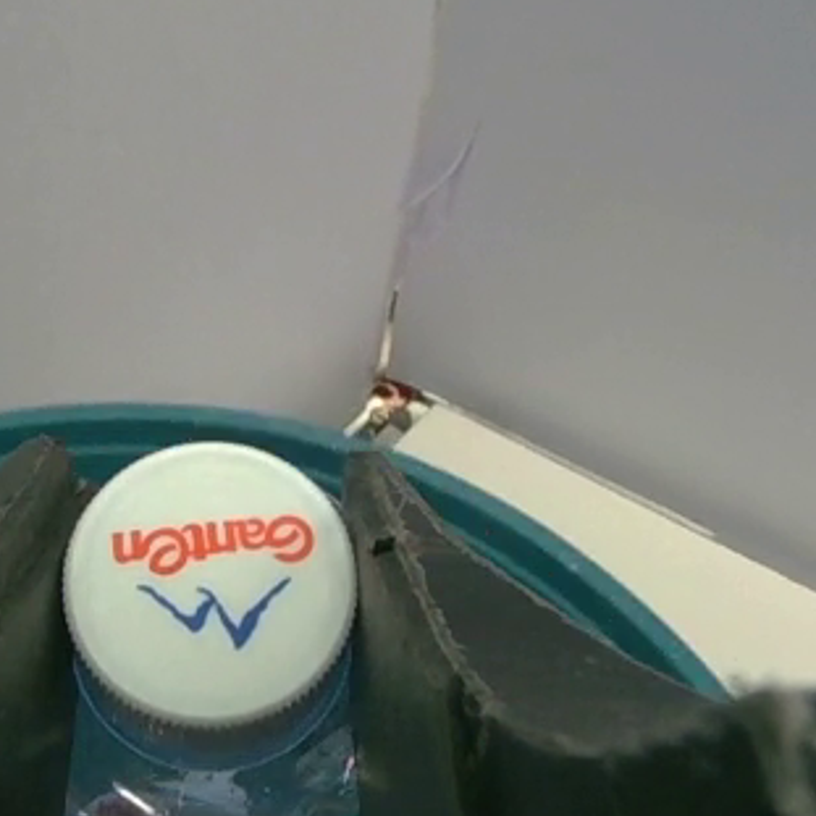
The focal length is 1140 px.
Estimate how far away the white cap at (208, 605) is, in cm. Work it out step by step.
Actual span: about 3.0 cm
Opposite edges: (208, 444), (208, 730)
Span in the image = 730 - 444 = 286 px
Depth = focal length * actual span / span in the image = 1140 * 3.0 / 286 = 12.0 cm
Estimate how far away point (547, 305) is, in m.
0.619
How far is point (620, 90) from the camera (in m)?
0.531
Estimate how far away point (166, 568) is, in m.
0.115
